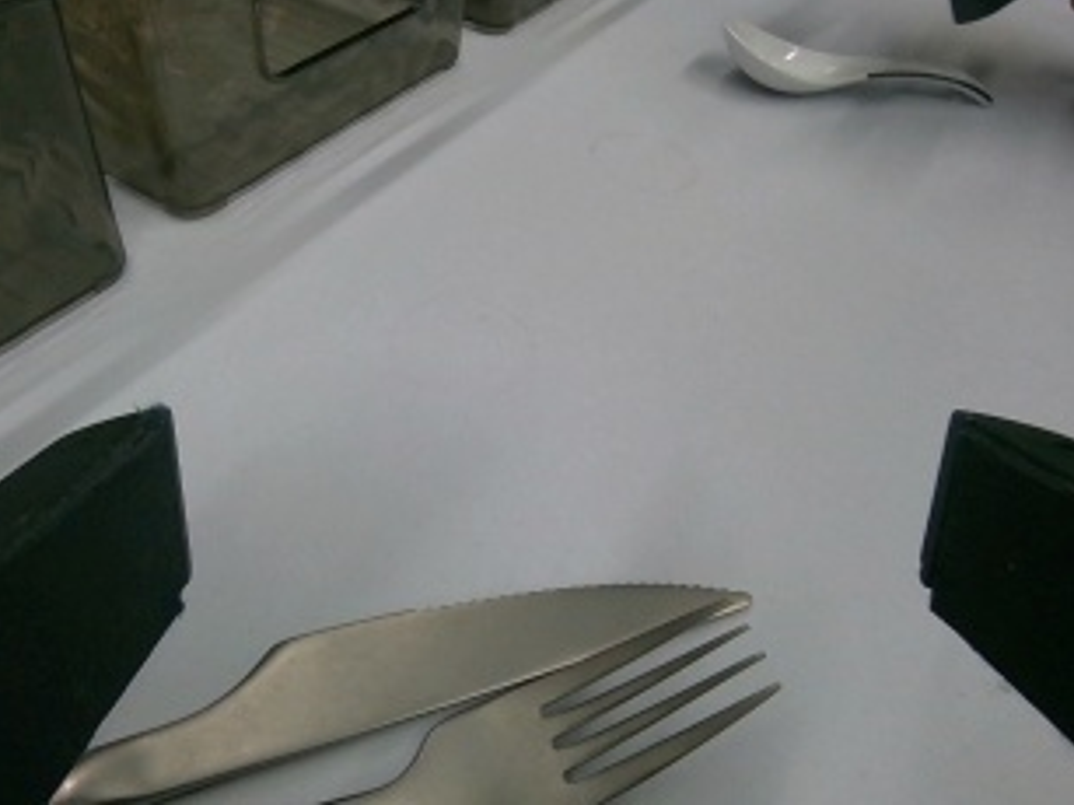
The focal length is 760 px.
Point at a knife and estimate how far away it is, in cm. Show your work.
Location: (365, 673)
Endpoints: (375, 620), (407, 720)
Size in pixels = √((407 − 375)² + (720 − 620)²) = 105 px
True size ≈ 2.0 cm
Depth = focal length × true size ÷ size in pixels = 760 × 2.0 ÷ 105 = 14.5 cm
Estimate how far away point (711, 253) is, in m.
0.247
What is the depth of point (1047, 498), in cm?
7.0
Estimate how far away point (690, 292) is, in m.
0.233
